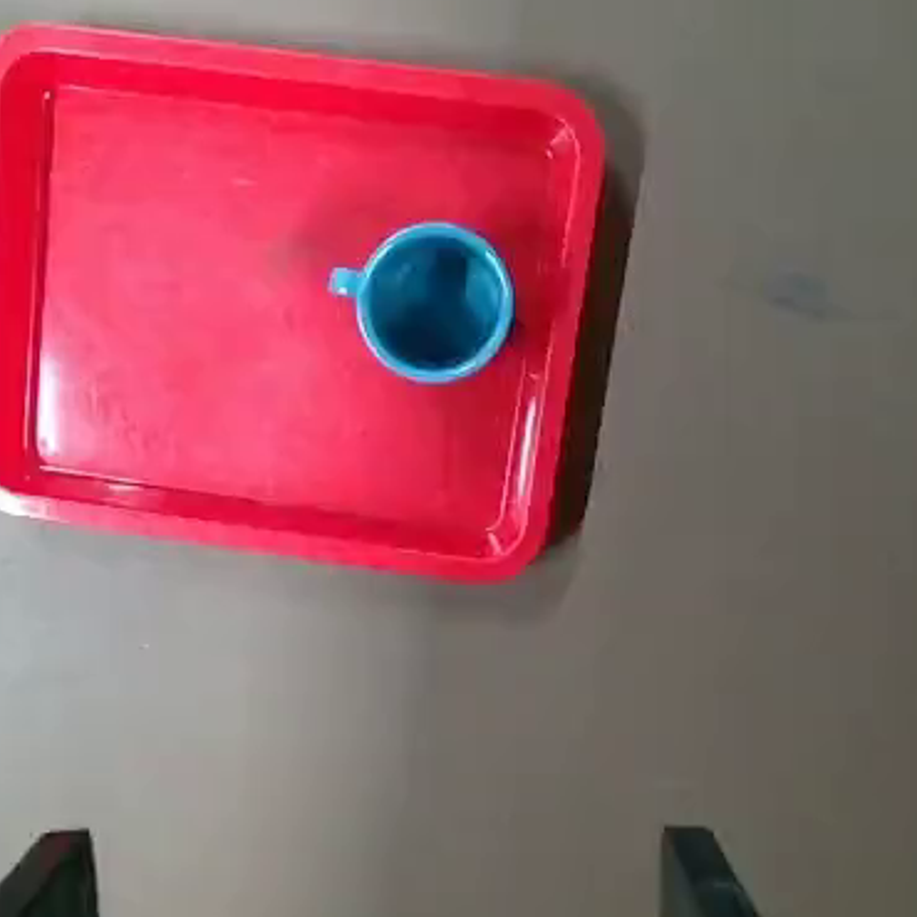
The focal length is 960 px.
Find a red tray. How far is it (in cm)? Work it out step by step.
Position in the image: (174, 382)
Edge pixels: (236, 547), (299, 53)
Size in pixels = √((299 - 236)² + (547 - 53)²) = 498 px
Actual size ≈ 26.5 cm
Depth = focal length · actual size / size in pixels = 960 · 26.5 / 498 = 51.1 cm
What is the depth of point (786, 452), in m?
0.539
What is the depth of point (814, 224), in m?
0.516
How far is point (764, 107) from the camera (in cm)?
50.7
